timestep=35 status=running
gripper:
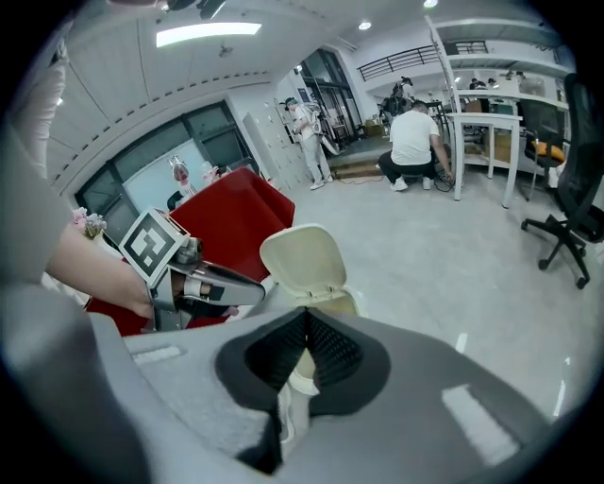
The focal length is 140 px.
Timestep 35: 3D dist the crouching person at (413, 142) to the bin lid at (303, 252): 1.5 meters
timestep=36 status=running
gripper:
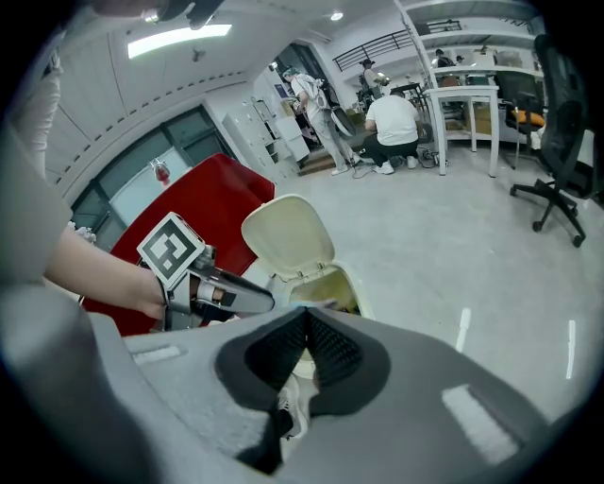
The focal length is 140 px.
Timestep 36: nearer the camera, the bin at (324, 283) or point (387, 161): The bin at (324, 283)
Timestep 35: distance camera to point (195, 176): 2.3 meters
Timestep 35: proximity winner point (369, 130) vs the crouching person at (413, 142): The crouching person at (413, 142)
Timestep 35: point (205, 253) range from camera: 0.3 meters
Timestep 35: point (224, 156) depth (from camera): 2.6 meters
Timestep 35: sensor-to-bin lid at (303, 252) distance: 0.3 meters
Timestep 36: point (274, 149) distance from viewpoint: 2.7 meters
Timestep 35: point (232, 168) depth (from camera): 2.7 meters
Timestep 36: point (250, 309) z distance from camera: 0.2 meters
